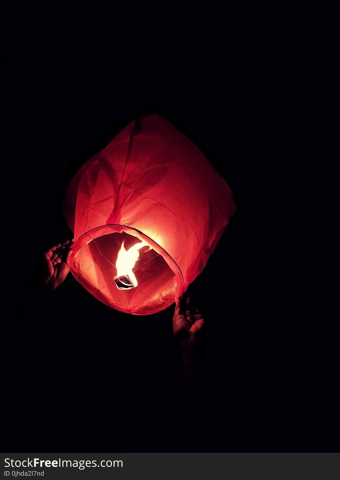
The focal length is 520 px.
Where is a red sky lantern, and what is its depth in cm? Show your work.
Location: (146, 214)
Endpoints: (118, 309), (170, 124)
Span in pixels = √((170 − 118)² + (309 − 124)²) = 192 px
Real span ≈ 68.7 cm
Depth = focal length × real span ÷ span in pixels = 520 × 68.7 ÷ 192 = 186.1 cm
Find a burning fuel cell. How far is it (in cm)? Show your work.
Location: (127, 266)
Endpoints: (121, 289), (132, 245)
Span in pixels = √((132 − 121)² + (289 − 245)²) = 45 px
Real span ≈ 16.6 cm
Depth = focal length × real span ÷ span in pixels = 520 × 16.6 ÷ 45 = 191.8 cm
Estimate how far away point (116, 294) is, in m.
1.99
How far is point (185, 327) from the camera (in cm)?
206.7
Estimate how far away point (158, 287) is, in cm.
201.5
